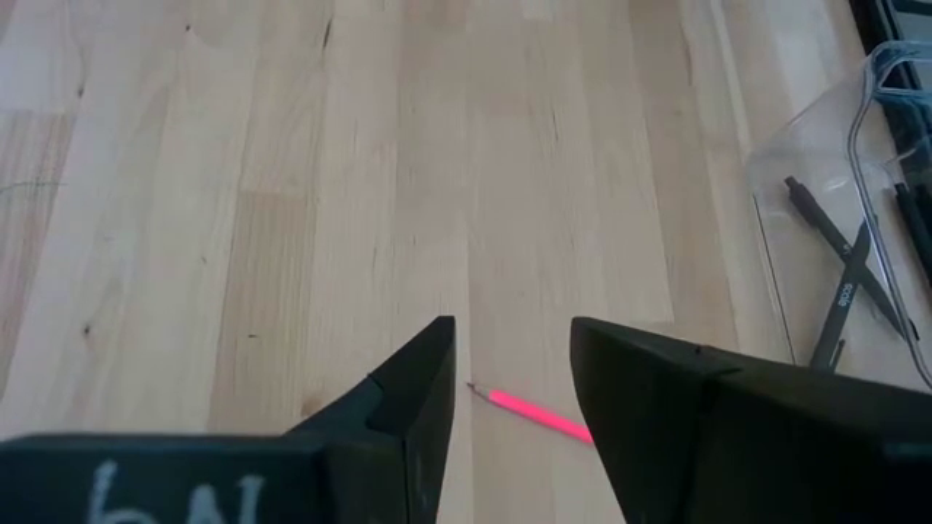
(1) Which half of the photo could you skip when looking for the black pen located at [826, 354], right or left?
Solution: Left
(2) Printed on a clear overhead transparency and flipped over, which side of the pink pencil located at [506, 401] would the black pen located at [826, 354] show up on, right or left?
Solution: Left
